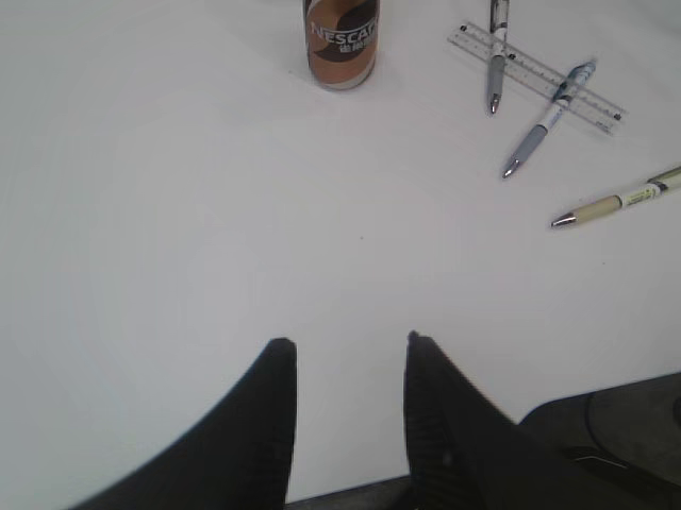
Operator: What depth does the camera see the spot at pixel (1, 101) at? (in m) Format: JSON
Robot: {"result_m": 0.445}
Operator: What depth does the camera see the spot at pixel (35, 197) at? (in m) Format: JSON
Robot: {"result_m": 0.410}
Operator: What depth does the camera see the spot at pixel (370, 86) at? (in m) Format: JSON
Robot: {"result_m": 0.453}
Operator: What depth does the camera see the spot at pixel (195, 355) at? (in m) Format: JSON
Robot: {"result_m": 0.364}
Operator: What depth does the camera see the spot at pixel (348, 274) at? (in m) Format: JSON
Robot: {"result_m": 0.387}
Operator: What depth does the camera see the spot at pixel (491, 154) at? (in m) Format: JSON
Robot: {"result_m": 0.427}
